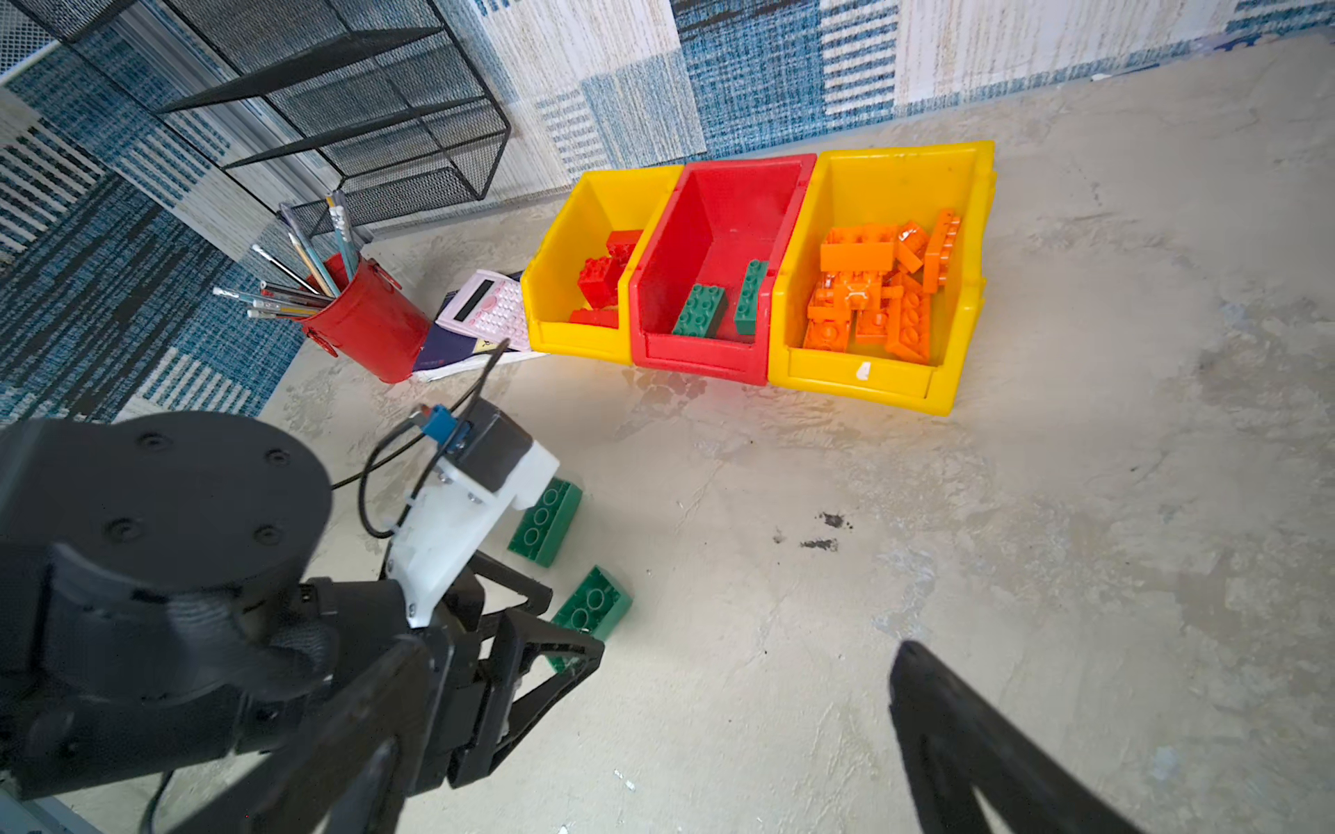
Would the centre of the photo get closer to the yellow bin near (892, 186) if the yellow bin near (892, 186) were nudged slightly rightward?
no

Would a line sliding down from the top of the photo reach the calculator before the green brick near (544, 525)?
yes

